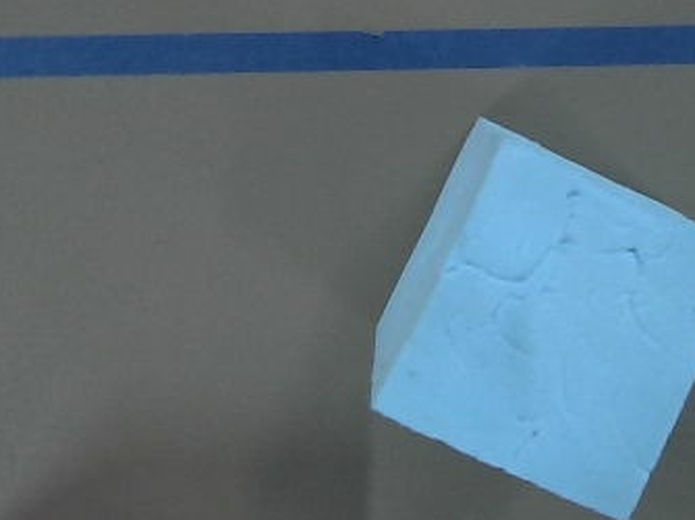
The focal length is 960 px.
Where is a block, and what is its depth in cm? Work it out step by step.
Location: (554, 313)
Opposite edges: (484, 461), (617, 185)
Size in the image = sqrt((617 - 484)^2 + (461 - 185)^2) = 306 px
Physical size ≈ 6.2 cm
Distance from the camera = focal length * physical size / size in the image = 960 * 6.2 / 306 = 19.5 cm
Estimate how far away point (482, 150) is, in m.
0.218
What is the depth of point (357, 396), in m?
0.251
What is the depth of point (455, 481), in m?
0.255
